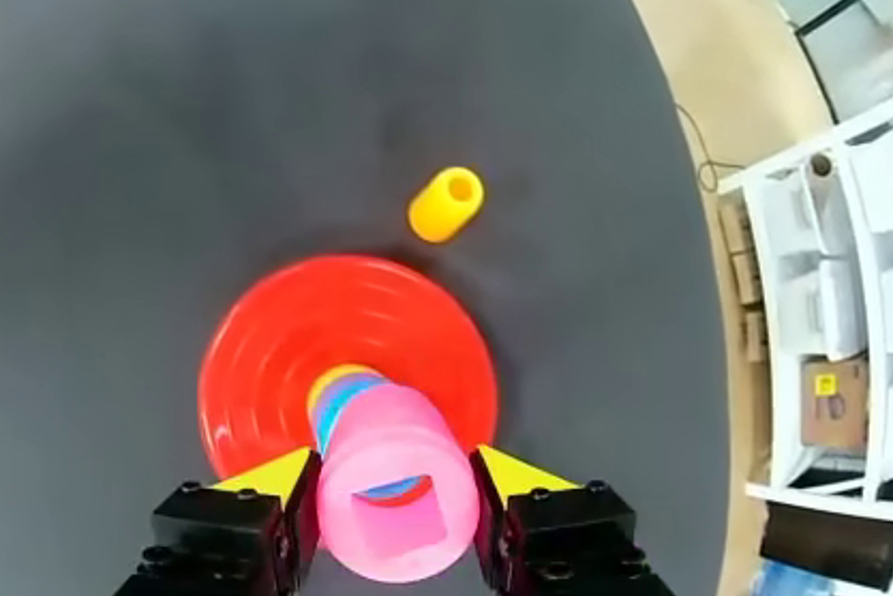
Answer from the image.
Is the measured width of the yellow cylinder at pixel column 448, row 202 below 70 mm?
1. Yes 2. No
1.
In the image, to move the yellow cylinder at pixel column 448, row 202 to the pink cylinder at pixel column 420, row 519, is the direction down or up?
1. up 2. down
2.
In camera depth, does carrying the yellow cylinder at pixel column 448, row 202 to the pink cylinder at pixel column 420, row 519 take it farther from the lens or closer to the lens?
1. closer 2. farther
1.
